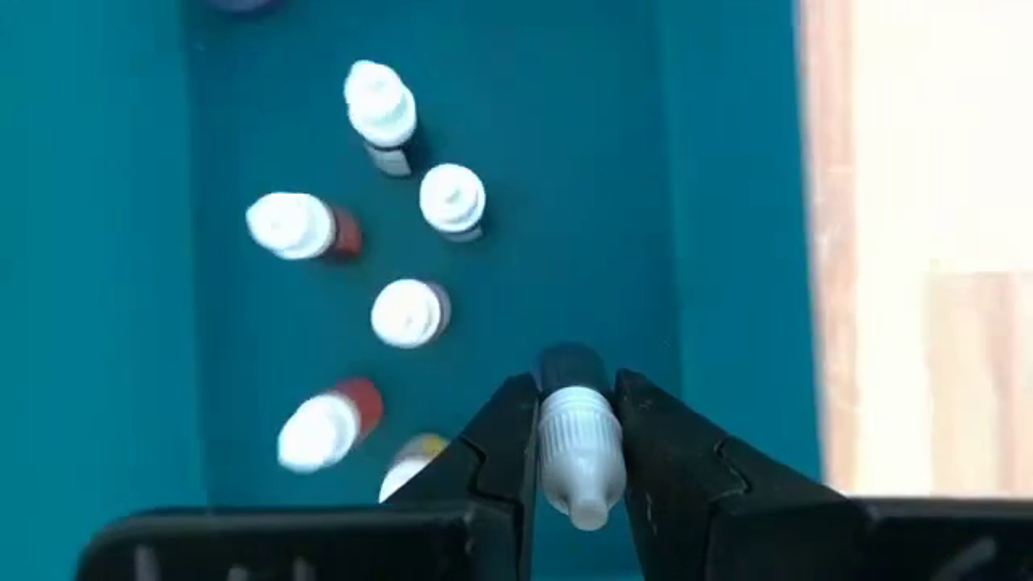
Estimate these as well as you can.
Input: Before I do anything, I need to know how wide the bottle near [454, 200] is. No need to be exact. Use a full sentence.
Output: The bottle near [454, 200] is roughly 2 centimeters across.
